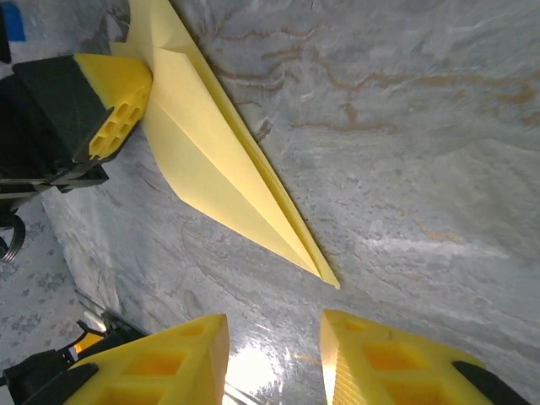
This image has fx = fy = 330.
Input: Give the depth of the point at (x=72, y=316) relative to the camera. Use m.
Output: Roughly 0.708 m from the viewpoint.
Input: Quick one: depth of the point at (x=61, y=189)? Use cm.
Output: 21.7 cm from the camera.
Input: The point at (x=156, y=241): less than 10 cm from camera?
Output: No.
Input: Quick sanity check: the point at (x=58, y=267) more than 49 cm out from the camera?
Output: Yes.
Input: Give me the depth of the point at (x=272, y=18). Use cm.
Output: 13.3 cm.
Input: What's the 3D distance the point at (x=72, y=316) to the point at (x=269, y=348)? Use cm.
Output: Straight line: 66.8 cm.
